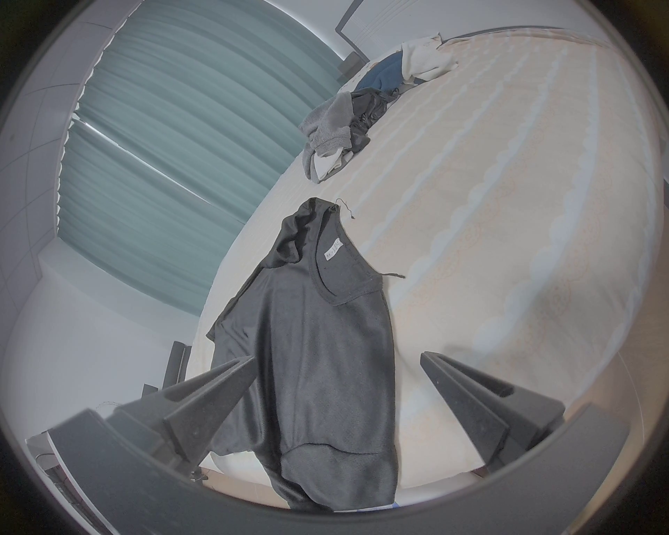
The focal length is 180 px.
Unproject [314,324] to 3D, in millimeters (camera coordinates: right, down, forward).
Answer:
(-22, 64, 200)

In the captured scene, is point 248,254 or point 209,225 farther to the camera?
point 209,225

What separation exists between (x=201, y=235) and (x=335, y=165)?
1.808m

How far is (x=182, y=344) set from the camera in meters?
1.781

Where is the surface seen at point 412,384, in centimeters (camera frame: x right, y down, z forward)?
(5.4, 8.1, 10.6)

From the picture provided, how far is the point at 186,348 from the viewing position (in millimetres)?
1789

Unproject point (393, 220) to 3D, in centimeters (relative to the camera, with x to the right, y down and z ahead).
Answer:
(6.6, -5.3, 19.4)

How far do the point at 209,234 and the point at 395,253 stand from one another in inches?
77.27

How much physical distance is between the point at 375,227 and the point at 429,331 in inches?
5.31

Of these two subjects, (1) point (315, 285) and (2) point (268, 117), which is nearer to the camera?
(1) point (315, 285)

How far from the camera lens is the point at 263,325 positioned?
28.2cm

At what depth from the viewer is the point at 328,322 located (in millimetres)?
188

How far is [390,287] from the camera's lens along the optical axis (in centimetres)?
15.9

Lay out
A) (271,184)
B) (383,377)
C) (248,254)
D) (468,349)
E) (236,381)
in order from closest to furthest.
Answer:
(236,381) → (468,349) → (383,377) → (248,254) → (271,184)

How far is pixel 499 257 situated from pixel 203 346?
2.944ft

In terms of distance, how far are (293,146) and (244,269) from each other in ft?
4.164

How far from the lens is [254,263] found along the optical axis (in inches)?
20.71

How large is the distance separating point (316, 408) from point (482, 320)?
15.5 cm

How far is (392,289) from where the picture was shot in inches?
6.19

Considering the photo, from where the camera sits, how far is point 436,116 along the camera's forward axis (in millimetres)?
217

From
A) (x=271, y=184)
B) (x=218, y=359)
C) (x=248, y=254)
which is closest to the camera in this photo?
(x=218, y=359)

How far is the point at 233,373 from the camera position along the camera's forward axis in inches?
2.74

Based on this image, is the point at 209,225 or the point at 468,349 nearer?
the point at 468,349
